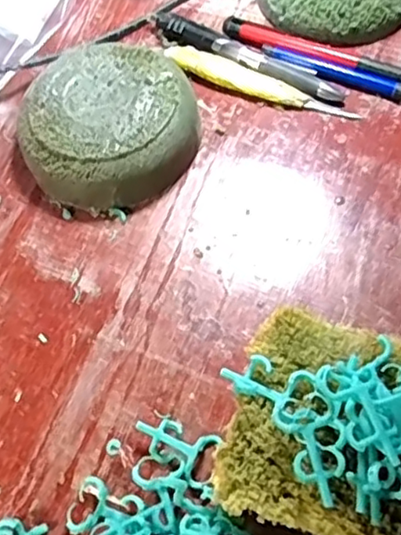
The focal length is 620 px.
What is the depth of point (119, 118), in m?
0.354
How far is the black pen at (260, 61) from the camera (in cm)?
40.7
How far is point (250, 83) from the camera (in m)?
0.393
